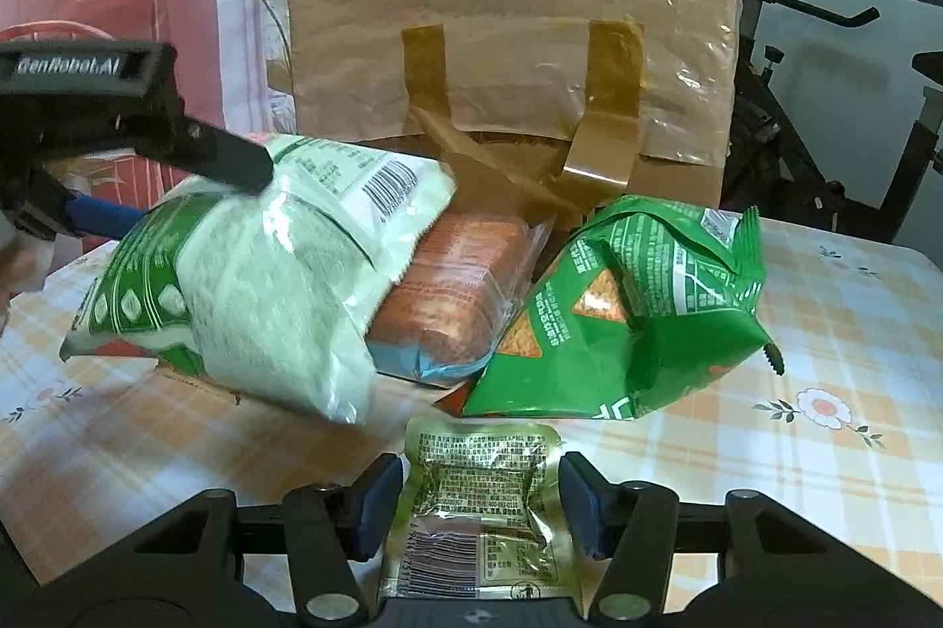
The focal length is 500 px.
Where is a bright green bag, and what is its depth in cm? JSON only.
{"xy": [643, 307], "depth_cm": 16.5}
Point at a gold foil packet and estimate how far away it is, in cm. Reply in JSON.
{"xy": [481, 529], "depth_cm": 11.5}
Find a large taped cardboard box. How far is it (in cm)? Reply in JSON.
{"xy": [581, 45], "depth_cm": 21.7}
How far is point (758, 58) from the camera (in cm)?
101.0
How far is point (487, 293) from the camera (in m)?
0.204
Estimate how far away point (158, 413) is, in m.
0.209
